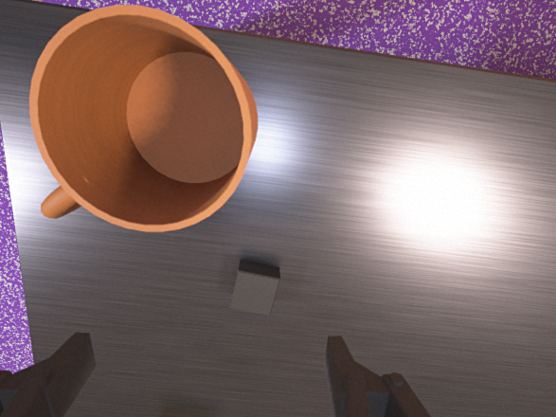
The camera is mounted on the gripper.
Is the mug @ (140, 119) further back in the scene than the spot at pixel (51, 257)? no
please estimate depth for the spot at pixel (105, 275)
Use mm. approx. 229 mm
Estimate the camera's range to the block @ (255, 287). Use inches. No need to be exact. approx. 8 in
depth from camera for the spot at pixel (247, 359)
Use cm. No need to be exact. approx. 26 cm
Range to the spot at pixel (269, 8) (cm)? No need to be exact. approx. 81 cm
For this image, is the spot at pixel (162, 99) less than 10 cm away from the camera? no
